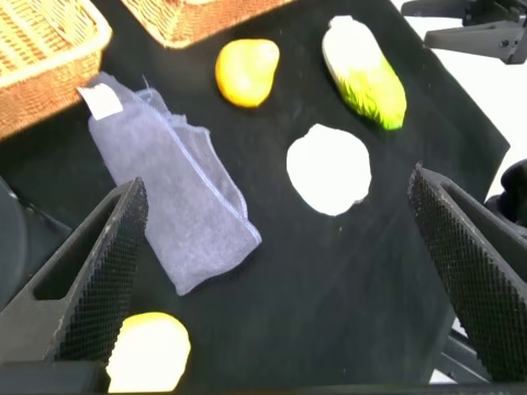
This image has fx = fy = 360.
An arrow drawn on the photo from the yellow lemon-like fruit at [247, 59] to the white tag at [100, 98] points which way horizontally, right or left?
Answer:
left
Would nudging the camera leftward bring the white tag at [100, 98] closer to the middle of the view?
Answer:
yes
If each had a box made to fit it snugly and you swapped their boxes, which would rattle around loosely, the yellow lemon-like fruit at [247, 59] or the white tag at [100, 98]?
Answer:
the white tag
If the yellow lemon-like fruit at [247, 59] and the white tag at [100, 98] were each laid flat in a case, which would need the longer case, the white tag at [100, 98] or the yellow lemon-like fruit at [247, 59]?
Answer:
the yellow lemon-like fruit
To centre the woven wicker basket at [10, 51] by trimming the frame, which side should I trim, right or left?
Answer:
right
